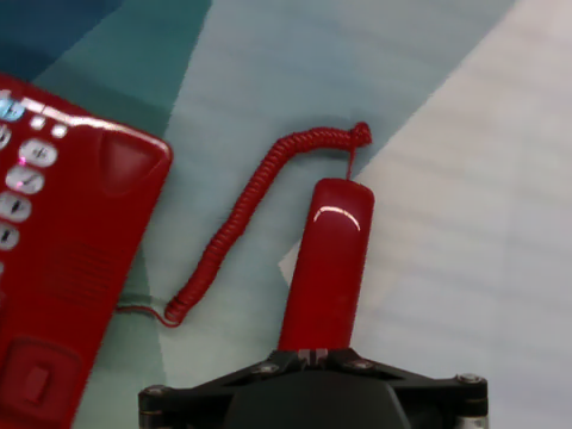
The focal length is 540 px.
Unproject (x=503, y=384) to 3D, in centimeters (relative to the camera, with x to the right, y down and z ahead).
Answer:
(16.9, 13.2, 41.0)

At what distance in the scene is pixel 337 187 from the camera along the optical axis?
0.359 metres

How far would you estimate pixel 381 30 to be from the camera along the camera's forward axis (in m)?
0.401

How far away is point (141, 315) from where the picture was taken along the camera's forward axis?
0.387m

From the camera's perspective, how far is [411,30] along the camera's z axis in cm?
40.3

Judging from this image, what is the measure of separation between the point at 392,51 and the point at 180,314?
0.807ft

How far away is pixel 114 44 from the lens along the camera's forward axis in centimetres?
38.7

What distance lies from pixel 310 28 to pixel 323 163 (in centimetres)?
10.0

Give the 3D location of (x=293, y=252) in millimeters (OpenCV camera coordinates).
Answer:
(6, 28, 396)

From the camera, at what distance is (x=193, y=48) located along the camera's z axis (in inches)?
15.38

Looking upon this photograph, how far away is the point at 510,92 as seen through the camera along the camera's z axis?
408 millimetres

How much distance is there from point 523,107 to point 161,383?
1.116 feet

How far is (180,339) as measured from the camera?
390mm

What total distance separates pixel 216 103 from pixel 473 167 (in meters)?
0.199

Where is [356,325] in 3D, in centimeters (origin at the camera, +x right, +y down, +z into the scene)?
(5.3, 8.4, 40.1)

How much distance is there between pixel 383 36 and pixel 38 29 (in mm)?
243

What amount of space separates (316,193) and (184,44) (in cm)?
14.4

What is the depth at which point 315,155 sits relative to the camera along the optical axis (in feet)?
1.303
